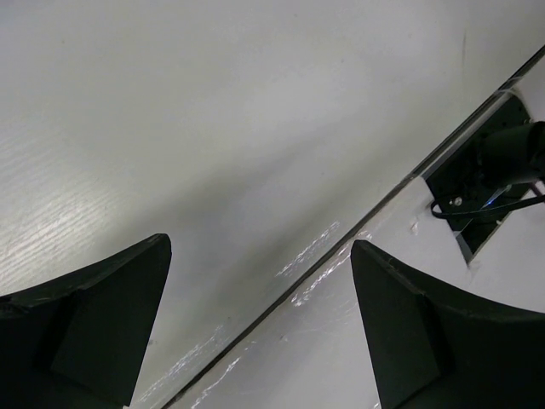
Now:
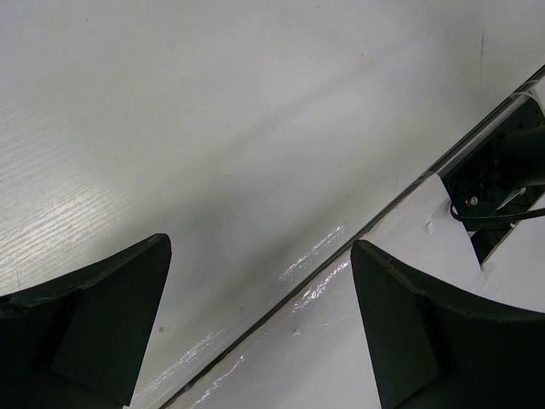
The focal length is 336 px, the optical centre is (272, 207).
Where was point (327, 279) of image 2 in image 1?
[312, 285]
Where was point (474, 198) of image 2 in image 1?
[458, 199]
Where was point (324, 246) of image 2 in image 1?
[309, 253]
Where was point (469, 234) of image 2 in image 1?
[455, 234]
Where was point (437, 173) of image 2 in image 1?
[420, 175]
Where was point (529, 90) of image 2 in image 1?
[512, 88]
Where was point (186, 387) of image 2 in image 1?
[177, 397]
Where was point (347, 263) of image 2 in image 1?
[333, 269]
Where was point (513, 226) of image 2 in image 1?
[499, 223]
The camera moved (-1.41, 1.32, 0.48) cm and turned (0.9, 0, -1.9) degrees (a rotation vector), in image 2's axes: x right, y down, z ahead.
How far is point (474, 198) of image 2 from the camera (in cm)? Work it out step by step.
In image 1: (458, 199)
Lens distortion: small
With the camera's turn undone = (458, 199) rotated by (-0.9, 0, 1.9) degrees = (458, 210)
Disparity in x = 458 - 474 = -16 px
Pixels from centre = 458 - 272 = 186 px
Depth = (focal length * move right - pixels from centre * move ahead) / disparity = (336 * (-1.41) - 186 * 0.48) / (-16) = (-473.76 - 89.28) / (-16) = -563.04 / (-16) = 35.2 cm
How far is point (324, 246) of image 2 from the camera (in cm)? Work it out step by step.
In image 1: (309, 253)
Lens distortion: small
With the camera's turn undone = (309, 253) rotated by (-0.9, 0, 1.9) degrees = (307, 260)
Disparity in x = 307 - 324 = -17 px
Pixels from centre = 307 - 272 = 35 px
Depth = (focal length * move right - pixels from centre * move ahead) / disparity = (336 * (-1.41) - 35 * 0.48) / (-17) = (-473.76 - 16.8) / (-17) = -490.56 / (-17) = 28.9 cm
